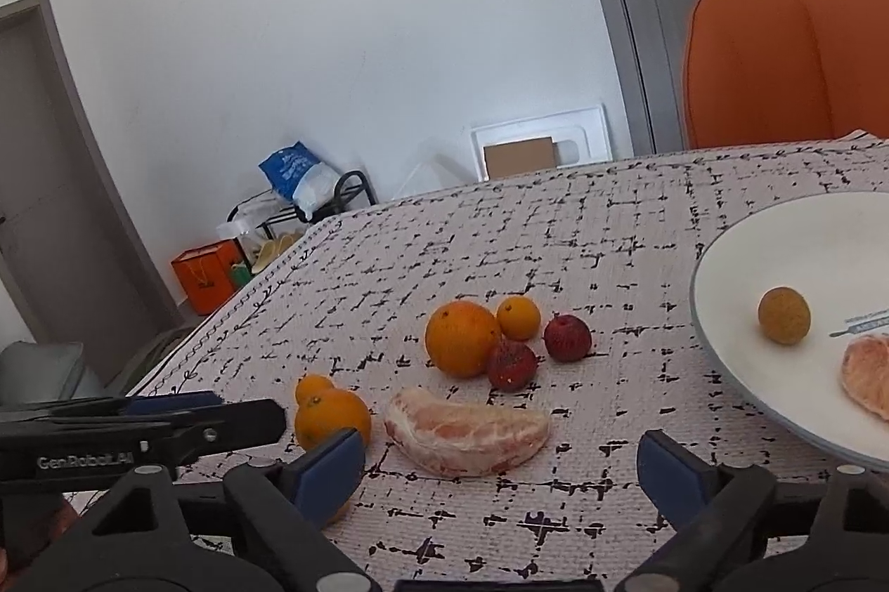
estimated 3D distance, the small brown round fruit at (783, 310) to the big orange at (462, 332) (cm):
15.7
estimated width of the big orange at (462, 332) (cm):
3.7
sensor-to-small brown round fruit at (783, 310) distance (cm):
21.3
